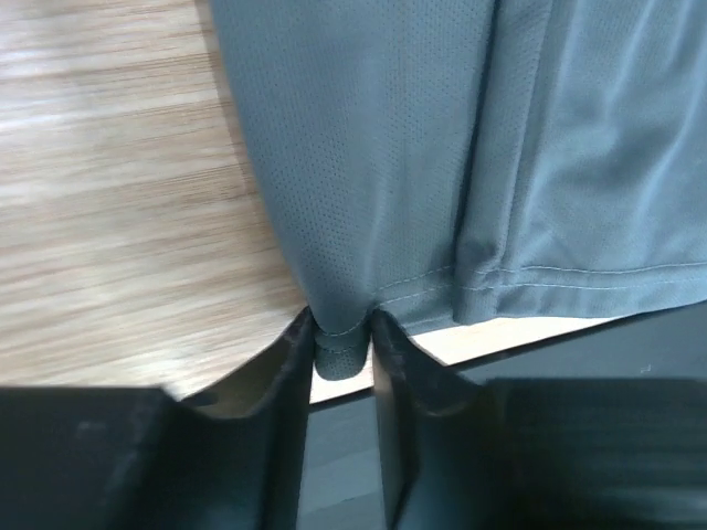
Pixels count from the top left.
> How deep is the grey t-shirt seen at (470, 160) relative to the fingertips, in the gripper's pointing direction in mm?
Around 35 mm.
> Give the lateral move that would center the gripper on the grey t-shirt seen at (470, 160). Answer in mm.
Right 41 mm.
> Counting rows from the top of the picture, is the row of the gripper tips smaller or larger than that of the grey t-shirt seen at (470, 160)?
Larger.
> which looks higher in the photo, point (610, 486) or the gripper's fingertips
The gripper's fingertips.
